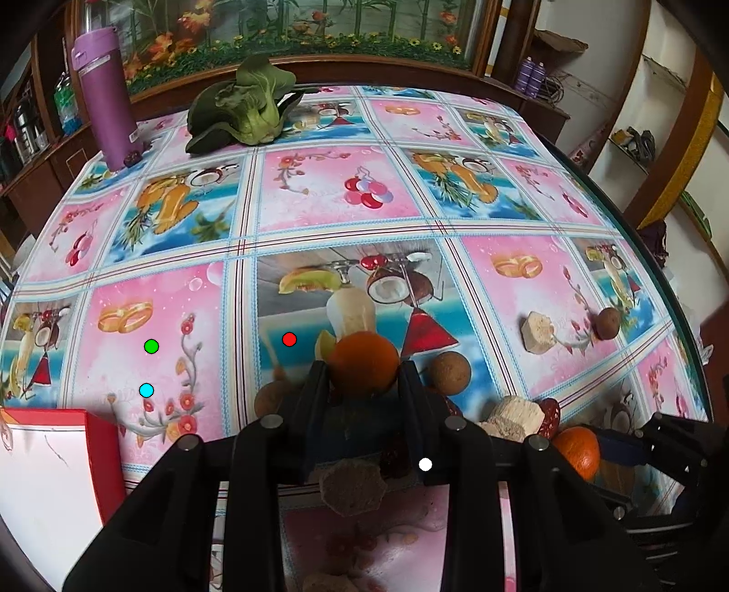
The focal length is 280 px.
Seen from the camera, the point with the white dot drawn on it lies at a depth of 7 cm.
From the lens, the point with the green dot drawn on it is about 13 cm away.
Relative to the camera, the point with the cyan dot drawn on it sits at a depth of 12 cm.
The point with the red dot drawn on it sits 15 cm from the camera.
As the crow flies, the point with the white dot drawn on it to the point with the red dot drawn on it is 10 cm.
